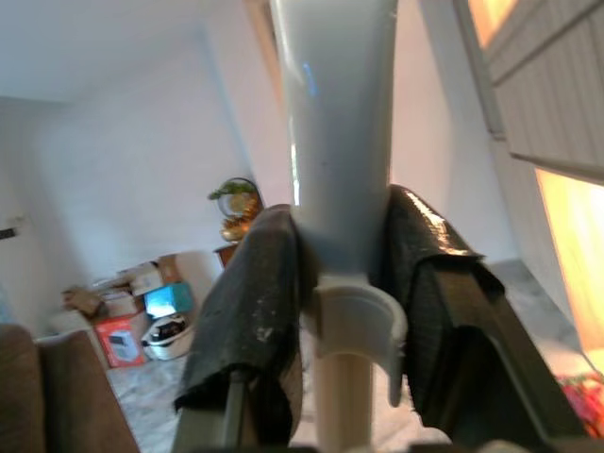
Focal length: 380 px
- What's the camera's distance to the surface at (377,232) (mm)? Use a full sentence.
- The surface at (377,232) lies at roughly 78 millimetres from the camera.
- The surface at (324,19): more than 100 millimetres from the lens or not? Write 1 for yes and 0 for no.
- 0
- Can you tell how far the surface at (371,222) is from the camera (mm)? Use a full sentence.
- The depth at the surface at (371,222) is 77 millimetres.
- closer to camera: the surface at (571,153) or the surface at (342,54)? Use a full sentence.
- Looking at the surface at (571,153) and the surface at (342,54), what sits nearer the lens is the surface at (342,54).
